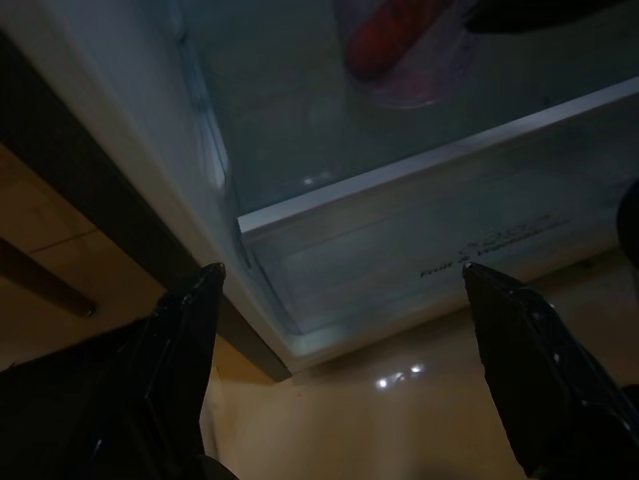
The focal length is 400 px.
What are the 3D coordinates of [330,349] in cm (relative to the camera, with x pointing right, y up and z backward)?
(1.2, -11.9, -44.3)

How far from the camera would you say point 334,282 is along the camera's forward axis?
340 millimetres

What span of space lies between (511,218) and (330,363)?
0.886 feet

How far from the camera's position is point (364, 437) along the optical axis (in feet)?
1.466

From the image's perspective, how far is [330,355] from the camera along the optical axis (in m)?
0.459

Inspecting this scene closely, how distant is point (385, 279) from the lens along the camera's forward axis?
0.367 meters

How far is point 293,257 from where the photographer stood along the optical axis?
278 millimetres

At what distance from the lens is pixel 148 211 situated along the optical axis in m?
0.164

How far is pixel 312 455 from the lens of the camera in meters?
0.445

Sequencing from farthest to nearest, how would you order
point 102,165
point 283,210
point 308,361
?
point 308,361, point 283,210, point 102,165

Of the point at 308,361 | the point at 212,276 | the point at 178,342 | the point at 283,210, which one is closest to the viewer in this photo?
the point at 178,342

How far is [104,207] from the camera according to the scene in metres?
0.154

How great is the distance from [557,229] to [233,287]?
329mm

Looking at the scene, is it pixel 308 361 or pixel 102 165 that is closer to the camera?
pixel 102 165

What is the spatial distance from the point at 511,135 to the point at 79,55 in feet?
0.737

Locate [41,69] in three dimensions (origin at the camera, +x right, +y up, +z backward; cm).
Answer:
(-7.5, 4.6, -10.6)

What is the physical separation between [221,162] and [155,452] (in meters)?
0.239

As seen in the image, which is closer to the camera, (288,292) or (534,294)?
(534,294)

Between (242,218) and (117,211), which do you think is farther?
(242,218)

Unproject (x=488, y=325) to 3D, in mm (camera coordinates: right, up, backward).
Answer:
(40, -20, -94)

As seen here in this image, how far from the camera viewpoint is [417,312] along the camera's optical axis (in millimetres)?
439

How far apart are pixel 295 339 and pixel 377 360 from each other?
0.417 feet

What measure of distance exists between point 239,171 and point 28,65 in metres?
0.201
